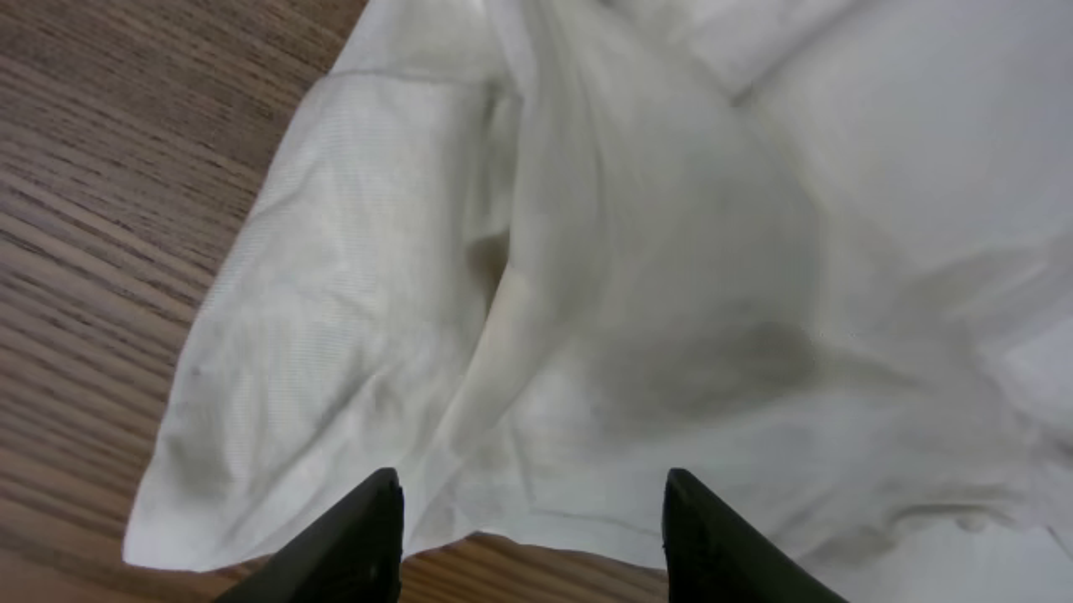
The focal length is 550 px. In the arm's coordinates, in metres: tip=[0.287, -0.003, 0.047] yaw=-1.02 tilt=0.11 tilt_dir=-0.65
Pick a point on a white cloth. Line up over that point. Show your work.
White cloth: at (549, 304)
Spot straight below the gripper: (513, 340)
Gap right in the picture ≈ 0.010 m
Gap up in the picture ≈ 0.010 m
Picture right, in the arm's axes = (cos(yaw), sin(yaw)) = (cos(-1.02), sin(-1.02)) = (0.523, -0.852)
Picture up, in the arm's axes = (-sin(yaw), cos(yaw)) = (0.852, 0.523)
Move = gap right × picture right + gap up × picture up = 0.010 × (0.523, -0.852) + 0.010 × (0.852, 0.523) = (0.014, -0.003) m
Goal = tip + move = (0.287, -0.003) + (0.014, -0.003) = (0.301, -0.006) m
Distance to move = √(0.014² + (-0.003)²) = 0.014 m
Lined up before moving (within 0.02 m)? 0.014 < 0.02, so yes
